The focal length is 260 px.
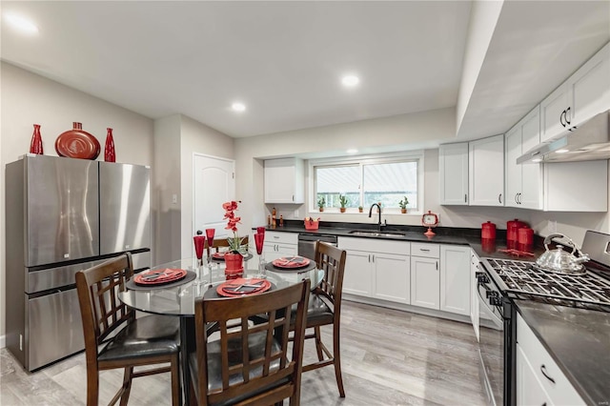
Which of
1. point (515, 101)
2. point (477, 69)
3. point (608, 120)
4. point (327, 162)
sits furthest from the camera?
point (327, 162)

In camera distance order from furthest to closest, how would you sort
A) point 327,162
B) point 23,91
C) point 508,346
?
point 327,162 > point 23,91 > point 508,346

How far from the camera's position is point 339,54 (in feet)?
7.10

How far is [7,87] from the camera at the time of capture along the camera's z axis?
2383 mm

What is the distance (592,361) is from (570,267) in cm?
114

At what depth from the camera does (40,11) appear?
1.83m

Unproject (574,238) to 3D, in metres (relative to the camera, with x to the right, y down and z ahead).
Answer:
(2.13, 0.28, 2.06)

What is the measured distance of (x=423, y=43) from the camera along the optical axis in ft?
6.50

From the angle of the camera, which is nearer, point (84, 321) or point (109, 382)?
point (84, 321)

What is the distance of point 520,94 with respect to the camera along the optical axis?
180 centimetres

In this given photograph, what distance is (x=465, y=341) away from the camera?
245cm

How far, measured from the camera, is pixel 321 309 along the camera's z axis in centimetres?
187

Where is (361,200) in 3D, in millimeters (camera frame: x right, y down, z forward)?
(889, -37, 4070)

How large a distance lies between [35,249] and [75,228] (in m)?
0.29

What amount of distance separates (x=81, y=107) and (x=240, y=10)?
2378 millimetres

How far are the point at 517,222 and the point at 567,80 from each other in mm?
1807

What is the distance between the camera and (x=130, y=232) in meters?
2.70

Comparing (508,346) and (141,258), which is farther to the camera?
(141,258)

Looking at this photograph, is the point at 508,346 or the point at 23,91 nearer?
the point at 508,346

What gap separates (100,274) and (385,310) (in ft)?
9.50

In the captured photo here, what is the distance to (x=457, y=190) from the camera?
319 centimetres

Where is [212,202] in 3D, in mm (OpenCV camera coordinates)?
(-1418, -7, 3961)

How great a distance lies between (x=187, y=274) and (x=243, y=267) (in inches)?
15.9
